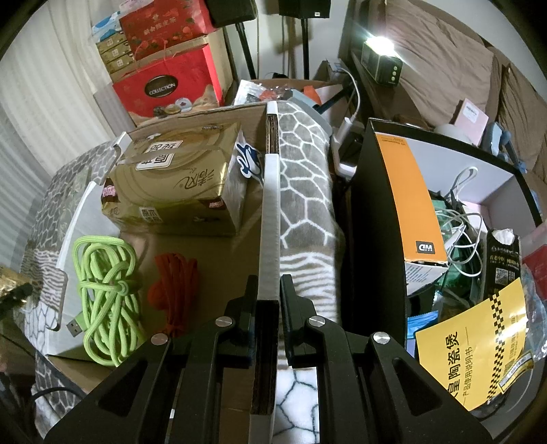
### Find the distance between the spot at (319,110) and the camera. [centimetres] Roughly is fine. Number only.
51

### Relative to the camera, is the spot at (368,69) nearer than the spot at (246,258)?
nope

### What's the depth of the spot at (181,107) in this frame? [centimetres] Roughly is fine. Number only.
55

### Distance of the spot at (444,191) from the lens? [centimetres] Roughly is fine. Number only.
22

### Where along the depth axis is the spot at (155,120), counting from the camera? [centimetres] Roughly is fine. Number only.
57

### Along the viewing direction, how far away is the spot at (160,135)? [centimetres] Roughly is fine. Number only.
17

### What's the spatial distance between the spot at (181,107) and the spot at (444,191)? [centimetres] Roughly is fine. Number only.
70

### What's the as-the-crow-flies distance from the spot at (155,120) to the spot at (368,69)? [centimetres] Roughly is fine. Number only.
66

